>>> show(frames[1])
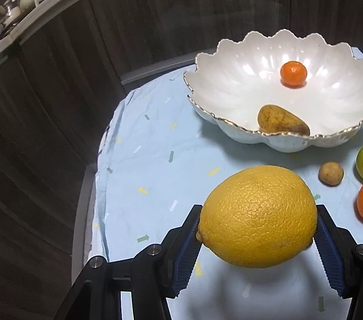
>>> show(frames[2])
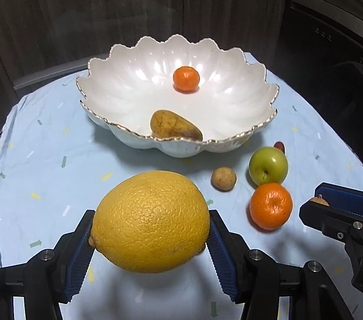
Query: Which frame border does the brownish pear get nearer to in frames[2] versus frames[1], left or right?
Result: Left.
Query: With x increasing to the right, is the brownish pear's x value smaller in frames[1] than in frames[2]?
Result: No.
